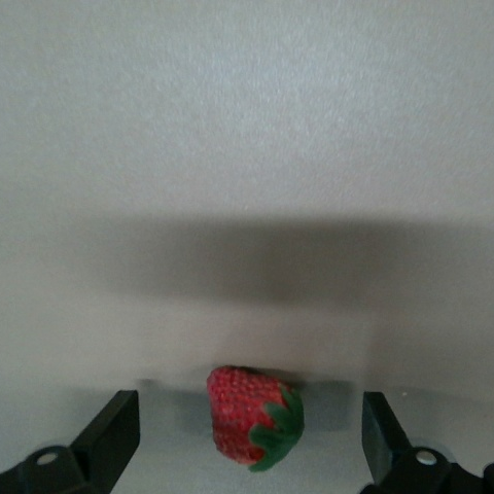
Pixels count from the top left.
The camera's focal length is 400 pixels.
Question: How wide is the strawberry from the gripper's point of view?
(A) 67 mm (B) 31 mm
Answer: B

